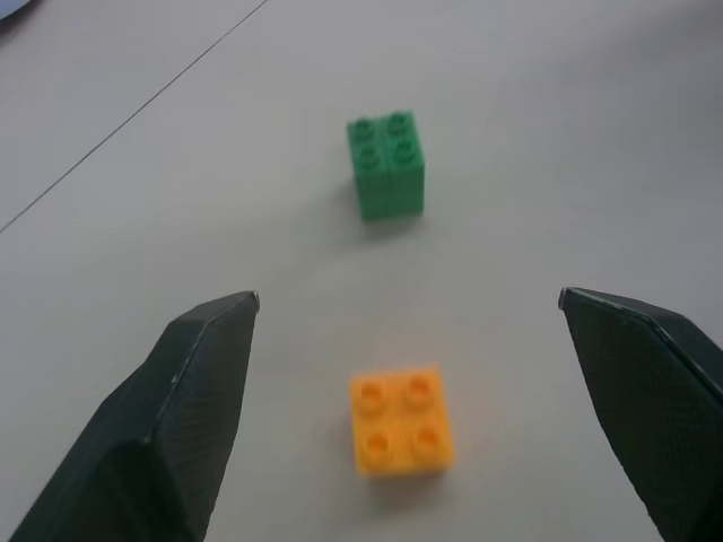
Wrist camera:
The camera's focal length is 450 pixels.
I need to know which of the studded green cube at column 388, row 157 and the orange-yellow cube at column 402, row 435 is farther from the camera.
It would be the studded green cube.
